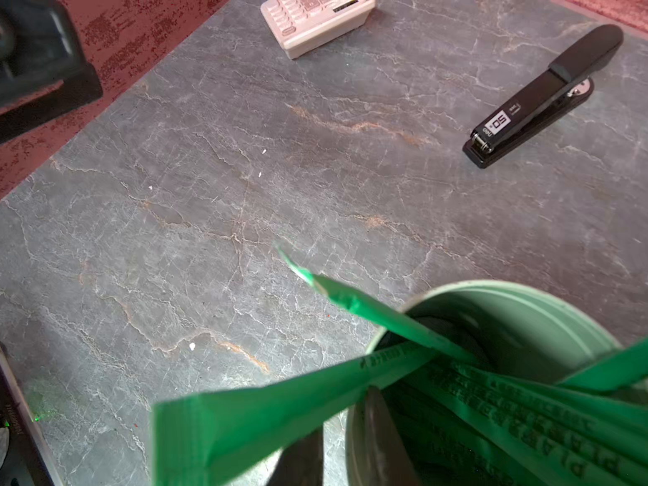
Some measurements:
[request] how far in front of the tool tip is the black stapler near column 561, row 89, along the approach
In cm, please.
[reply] 22.8
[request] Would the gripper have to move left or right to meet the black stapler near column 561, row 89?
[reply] right
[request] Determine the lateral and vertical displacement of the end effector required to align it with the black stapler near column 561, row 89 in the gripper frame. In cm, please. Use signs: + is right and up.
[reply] 19.4, 9.2
